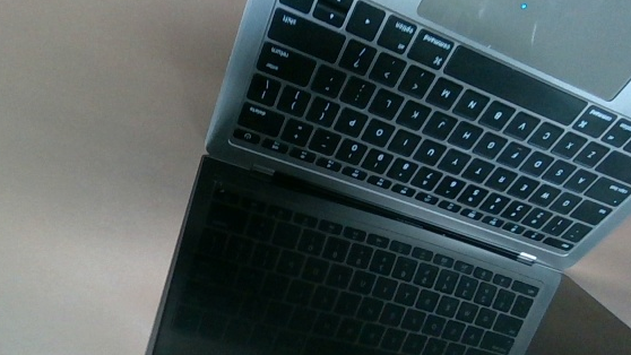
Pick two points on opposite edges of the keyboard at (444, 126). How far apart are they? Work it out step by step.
Real size ≈ 10.4 cm
Edge pixels: (418, 203), (471, 49)
Size in the image = √((471 - 418)² + (203 - 49)²) = 163 px
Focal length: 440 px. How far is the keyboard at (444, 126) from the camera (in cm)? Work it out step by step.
Depth = focal length × real size / size in the image = 440 × 10.4 / 163 = 28.1 cm
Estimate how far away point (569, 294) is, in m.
0.316
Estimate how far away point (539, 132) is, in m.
0.274
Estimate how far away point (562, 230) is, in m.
0.325
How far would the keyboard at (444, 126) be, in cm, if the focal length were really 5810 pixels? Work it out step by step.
Depth = focal length × real size / size in the image = 5810 × 10.4 / 163 = 370.7 cm
